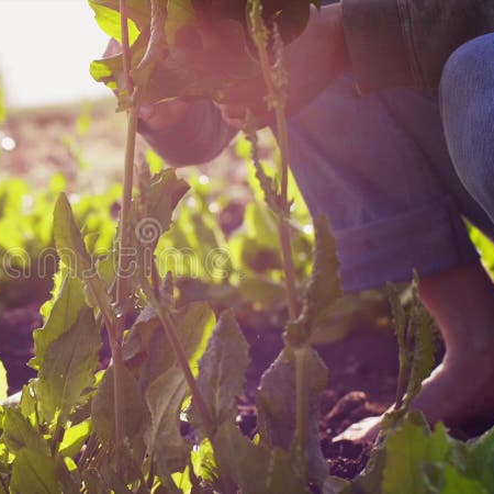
What length does the rolled-up jean cuff have? -> About 18 centimeters, I think.
What's the green leaf near (x=287, y=406)'s width? -> Just about 6 centimeters.
Please compute the straight-line distance between the green leaf near (x=287, y=406) and the rolled-up jean cuff near (x=404, y=247). -> ~62 centimeters
What depth would a depth sensor at the camera report for the rolled-up jean cuff? -> Somewhere near 186 centimeters.
At what distance from the camera does the green leaf near (x=287, y=406) appear? -> Estimated at 131 centimeters.
